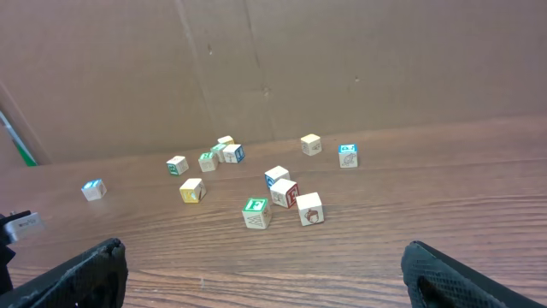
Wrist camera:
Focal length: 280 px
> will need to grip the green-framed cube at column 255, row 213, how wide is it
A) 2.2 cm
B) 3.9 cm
B
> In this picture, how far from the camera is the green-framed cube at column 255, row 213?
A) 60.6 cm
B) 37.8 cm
B
